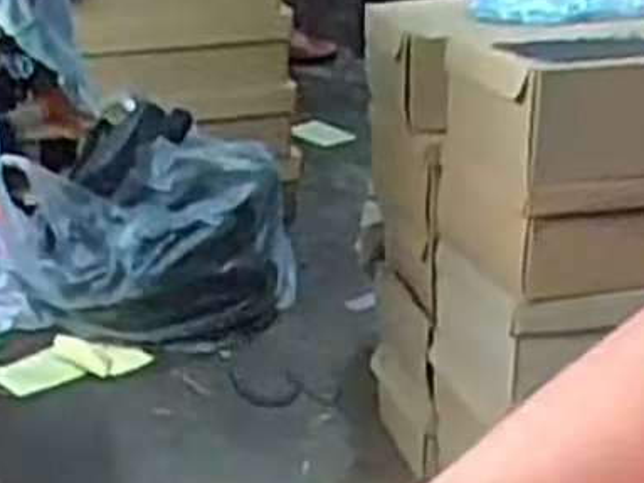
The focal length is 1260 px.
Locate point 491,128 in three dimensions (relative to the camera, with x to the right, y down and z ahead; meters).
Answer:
(0.141, -0.096, 1.110)

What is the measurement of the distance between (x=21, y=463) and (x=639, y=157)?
0.728 meters

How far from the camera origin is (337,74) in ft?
9.184

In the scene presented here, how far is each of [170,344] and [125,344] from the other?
0.060 m

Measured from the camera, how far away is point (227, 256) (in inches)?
66.83

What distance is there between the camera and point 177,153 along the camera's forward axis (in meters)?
1.719

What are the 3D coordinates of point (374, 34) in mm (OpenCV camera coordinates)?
(50, -209, 1294)

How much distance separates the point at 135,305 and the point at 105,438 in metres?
0.207

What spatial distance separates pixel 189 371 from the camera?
5.342 ft

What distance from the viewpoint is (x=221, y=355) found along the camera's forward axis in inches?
65.52

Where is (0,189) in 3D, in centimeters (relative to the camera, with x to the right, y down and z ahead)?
(-45.3, -7.4, 173.9)

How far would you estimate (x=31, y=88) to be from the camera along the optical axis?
1003 millimetres

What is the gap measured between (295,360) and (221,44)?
54.2 cm

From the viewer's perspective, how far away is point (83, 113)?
105.5cm

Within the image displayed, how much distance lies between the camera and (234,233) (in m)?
1.727

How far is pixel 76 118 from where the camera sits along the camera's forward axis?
1.066 m

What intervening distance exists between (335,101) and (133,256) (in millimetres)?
1113
